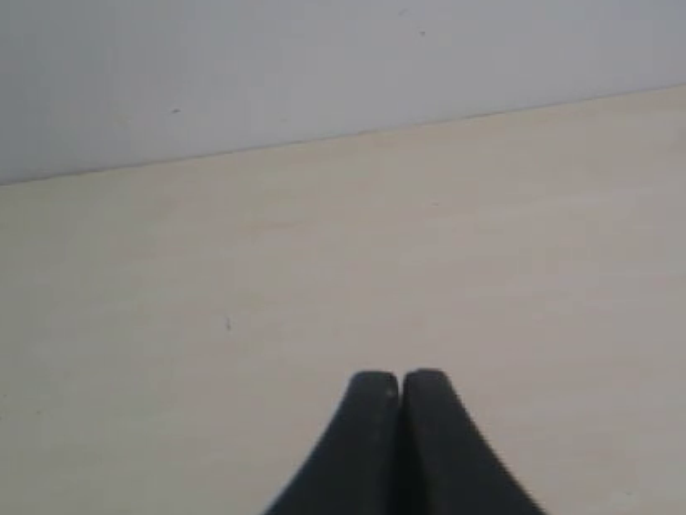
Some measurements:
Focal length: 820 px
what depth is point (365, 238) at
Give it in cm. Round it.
54 cm
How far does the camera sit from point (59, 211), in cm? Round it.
64 cm
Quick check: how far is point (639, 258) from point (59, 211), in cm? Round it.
43 cm
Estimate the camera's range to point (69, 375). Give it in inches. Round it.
18 in
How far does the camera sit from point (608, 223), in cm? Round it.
50 cm
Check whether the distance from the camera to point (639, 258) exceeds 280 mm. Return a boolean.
True
